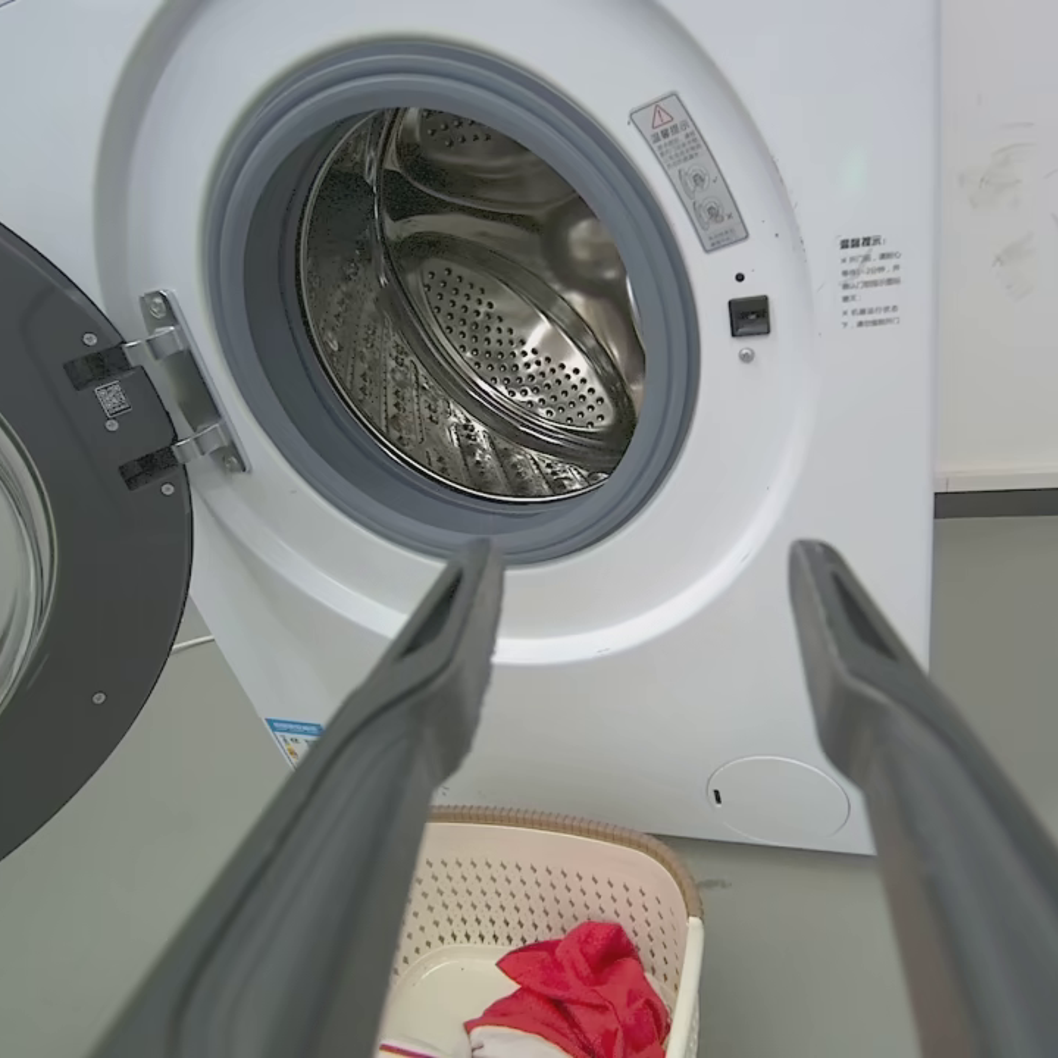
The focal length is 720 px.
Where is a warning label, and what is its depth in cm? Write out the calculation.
Pixel: (691, 171)
Edge pixels: (652, 103), (734, 245)
Size in the image = √((734 − 652)² + (245 − 103)²) = 164 px
Real size ≈ 8.2 cm
Distance from the camera = focal length × real size / size in the image = 720 × 8.2 / 164 = 36.0 cm
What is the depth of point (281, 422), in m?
0.54
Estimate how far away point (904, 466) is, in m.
0.42
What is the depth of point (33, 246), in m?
0.48
